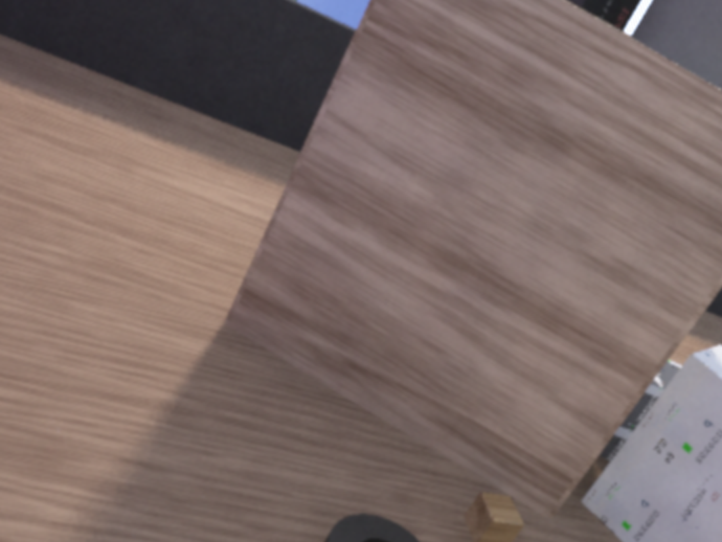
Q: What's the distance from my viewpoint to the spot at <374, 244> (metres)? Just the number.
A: 0.58
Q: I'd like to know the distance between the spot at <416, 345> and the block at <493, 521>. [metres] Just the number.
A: 0.14
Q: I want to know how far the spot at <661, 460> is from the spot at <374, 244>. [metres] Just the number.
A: 0.27
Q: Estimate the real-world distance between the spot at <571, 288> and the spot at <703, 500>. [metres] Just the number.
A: 0.19
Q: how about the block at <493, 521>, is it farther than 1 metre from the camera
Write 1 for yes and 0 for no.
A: 0
